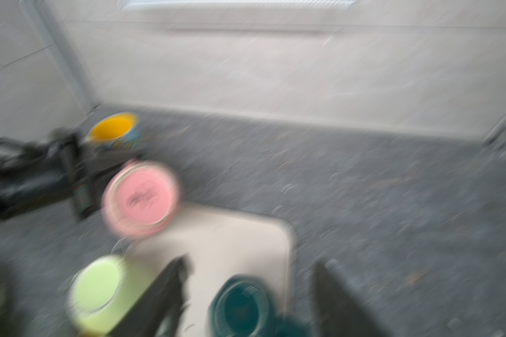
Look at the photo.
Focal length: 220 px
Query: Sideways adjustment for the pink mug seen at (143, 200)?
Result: 13.0 centimetres to the left.
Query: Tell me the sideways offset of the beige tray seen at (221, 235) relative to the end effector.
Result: 4.4 centimetres to the left.
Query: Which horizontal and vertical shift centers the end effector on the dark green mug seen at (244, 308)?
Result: 0.2 centimetres to the left, 14.8 centimetres down.
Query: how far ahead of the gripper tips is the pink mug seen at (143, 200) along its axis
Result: 15.6 centimetres.
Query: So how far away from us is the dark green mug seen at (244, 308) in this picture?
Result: 21.7 centimetres.
